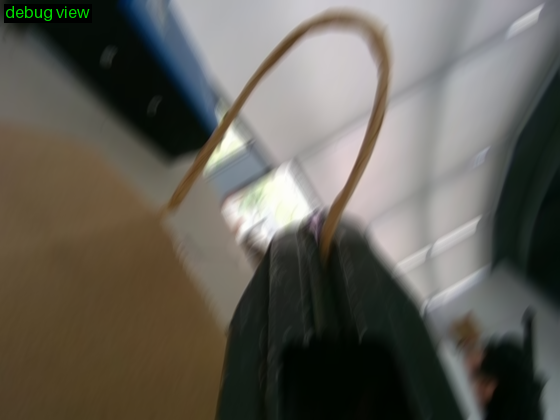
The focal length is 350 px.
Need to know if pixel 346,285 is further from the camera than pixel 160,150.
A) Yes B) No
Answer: B
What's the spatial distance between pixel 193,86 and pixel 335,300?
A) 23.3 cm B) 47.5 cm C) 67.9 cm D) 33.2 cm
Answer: B
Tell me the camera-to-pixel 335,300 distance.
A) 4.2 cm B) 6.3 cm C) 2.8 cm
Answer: B
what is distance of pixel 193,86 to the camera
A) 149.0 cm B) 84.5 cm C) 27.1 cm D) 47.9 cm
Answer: D
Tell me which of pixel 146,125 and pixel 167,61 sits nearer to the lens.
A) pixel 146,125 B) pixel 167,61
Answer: B
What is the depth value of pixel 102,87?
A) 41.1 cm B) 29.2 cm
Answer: A
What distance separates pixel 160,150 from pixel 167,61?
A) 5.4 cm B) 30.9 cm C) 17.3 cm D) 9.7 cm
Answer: C
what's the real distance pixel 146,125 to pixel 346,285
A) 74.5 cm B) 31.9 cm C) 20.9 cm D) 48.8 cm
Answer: D
